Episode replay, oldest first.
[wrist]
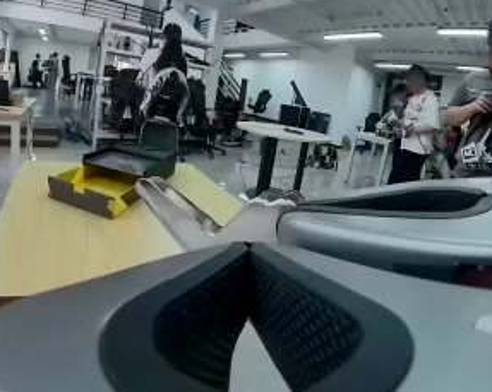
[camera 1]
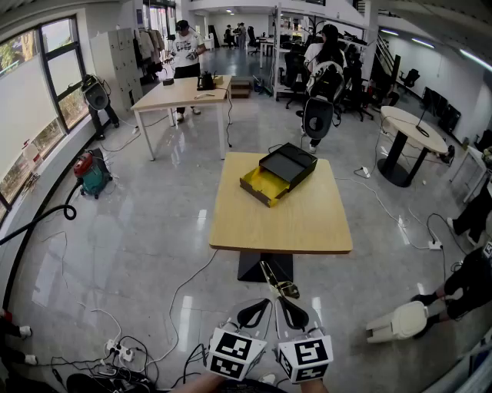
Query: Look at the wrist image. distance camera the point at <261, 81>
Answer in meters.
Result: It's roughly 14.77m from the lens.
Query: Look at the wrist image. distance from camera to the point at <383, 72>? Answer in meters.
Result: The camera is 15.05m from the point at <383, 72>.
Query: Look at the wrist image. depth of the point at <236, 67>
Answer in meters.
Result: 14.52m or so.
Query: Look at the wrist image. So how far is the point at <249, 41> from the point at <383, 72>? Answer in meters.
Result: About 9.57m.
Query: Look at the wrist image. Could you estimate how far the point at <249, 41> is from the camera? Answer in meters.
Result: I'd say 13.44m.
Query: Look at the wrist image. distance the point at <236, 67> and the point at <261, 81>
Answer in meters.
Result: Estimated: 1.84m.
